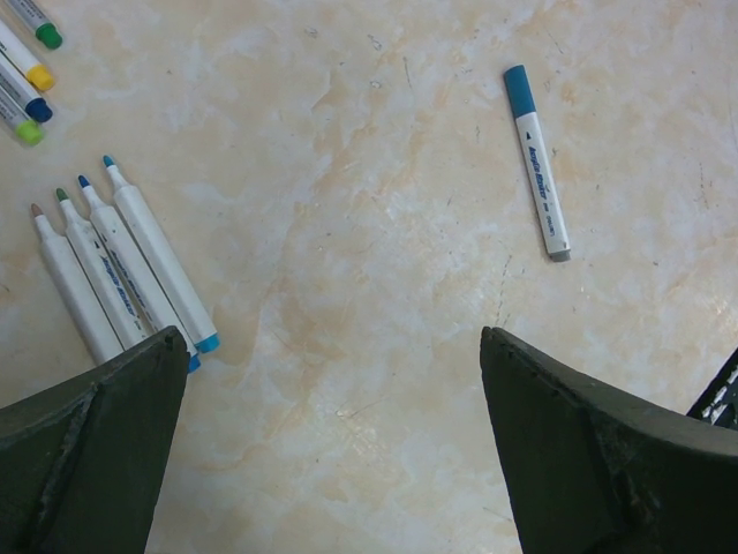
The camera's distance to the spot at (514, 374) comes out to 123 mm.
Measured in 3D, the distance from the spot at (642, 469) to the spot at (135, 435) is 98 mm.
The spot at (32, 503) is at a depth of 70 mm.
